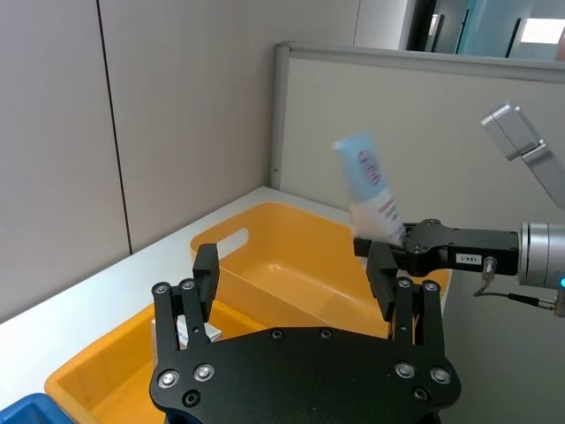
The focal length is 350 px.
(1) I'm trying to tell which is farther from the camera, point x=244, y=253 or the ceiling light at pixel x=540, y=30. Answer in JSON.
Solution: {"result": "ceiling light at pixel x=540, y=30"}
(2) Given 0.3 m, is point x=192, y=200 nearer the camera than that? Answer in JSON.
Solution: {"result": false}
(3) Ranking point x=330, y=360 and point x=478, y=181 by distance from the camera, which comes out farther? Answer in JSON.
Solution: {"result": "point x=478, y=181"}
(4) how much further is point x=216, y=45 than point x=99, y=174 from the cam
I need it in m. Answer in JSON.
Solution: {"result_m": 0.131}
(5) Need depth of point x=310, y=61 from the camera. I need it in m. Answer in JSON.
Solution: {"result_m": 0.805}
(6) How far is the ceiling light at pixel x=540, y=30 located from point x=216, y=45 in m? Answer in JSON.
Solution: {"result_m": 2.314}
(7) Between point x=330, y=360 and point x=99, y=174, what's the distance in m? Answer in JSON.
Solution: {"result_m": 0.510}
